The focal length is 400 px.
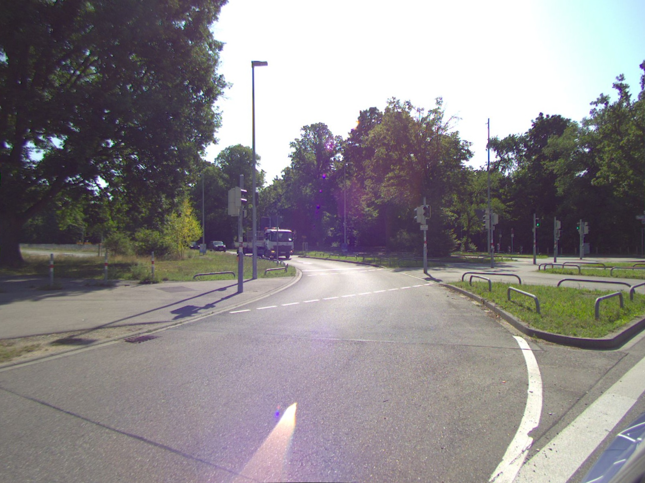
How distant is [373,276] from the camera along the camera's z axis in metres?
17.2

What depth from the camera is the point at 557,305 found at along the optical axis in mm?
8327

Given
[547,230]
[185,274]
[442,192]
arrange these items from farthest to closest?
1. [547,230]
2. [442,192]
3. [185,274]

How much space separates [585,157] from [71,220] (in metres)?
54.6

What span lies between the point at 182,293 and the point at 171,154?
831cm

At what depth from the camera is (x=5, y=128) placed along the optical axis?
21.4 meters

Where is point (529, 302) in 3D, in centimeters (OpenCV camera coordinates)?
(447, 127, 881)

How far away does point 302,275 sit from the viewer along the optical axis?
18353 millimetres

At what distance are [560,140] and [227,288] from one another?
55.7 metres

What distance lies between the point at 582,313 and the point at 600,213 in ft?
173

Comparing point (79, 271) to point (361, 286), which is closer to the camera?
point (361, 286)

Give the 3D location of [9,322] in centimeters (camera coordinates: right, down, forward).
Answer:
(-579, 144, 723)

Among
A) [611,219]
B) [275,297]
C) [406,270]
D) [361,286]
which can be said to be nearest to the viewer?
[275,297]

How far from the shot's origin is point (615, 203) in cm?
4814

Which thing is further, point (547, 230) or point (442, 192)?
point (547, 230)

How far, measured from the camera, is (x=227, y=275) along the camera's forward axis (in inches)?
643

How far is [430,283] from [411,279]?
1.44 m

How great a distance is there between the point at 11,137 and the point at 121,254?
11.5 metres

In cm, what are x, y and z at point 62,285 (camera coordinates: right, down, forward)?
(-802, 131, 1210)

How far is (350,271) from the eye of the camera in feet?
66.8

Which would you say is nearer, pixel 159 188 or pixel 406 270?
pixel 159 188

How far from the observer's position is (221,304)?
9.87 m

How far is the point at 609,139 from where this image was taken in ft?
144
